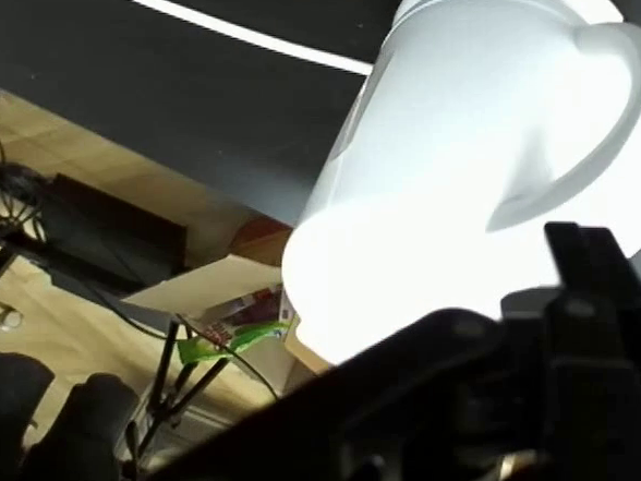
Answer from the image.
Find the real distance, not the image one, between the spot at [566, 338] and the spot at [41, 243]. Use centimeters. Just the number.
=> 233.6
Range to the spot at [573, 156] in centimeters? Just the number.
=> 29.8
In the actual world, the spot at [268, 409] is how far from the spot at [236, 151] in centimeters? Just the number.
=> 48.6
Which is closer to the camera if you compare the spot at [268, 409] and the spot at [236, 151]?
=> spot at [268, 409]
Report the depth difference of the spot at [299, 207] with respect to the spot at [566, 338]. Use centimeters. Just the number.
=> 49.0
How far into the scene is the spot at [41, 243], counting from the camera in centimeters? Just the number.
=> 231.9
